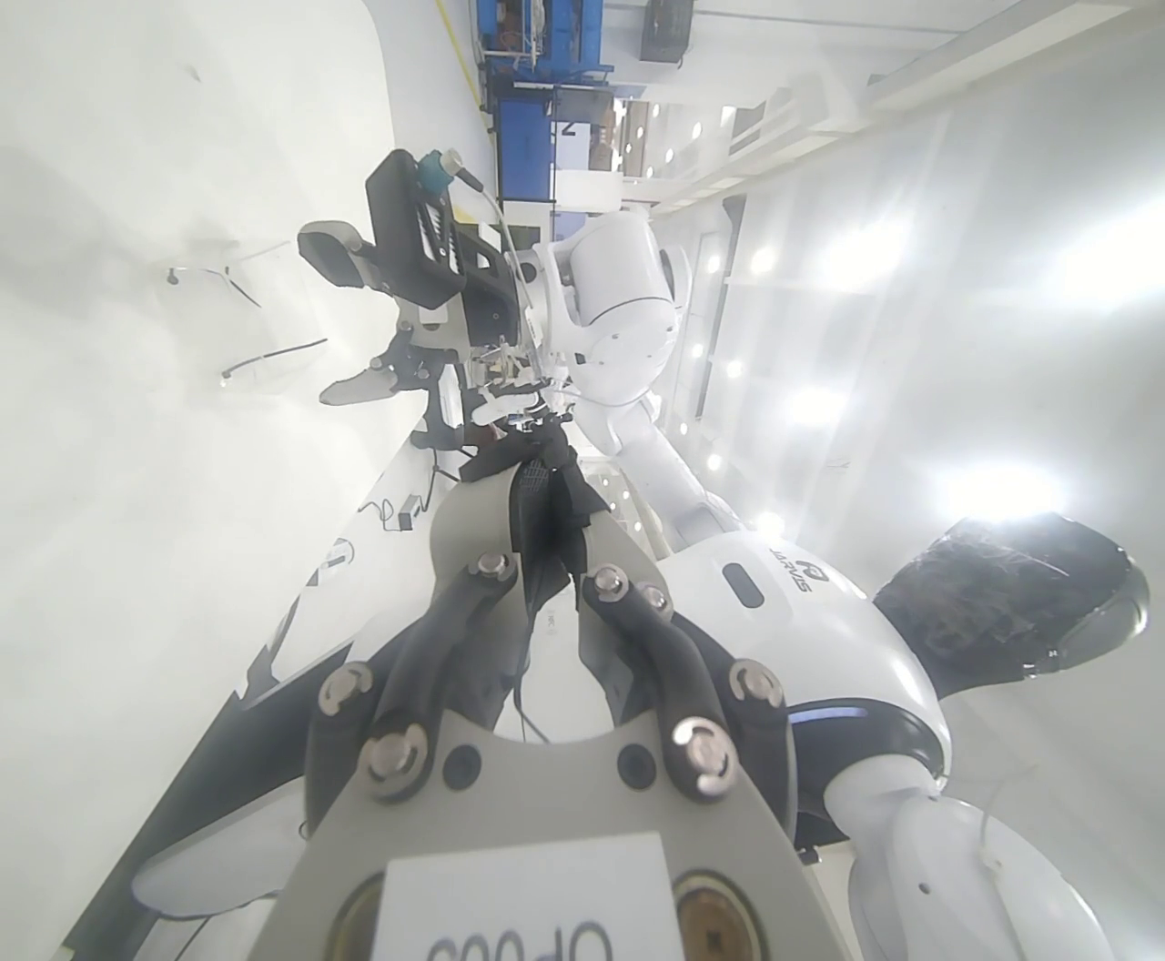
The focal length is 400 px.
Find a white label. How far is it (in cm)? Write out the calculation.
Location: (596, 899)
Edge pixels: (382, 897), (672, 897)
Size in the image = 672 − 382 = 290 px
Actual size ≈ 3.4 cm
Depth = focal length × actual size / size in the image = 400 × 3.4 / 290 = 4.7 cm
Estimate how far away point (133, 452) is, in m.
0.246
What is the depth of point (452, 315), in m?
0.297
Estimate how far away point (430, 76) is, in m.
2.900
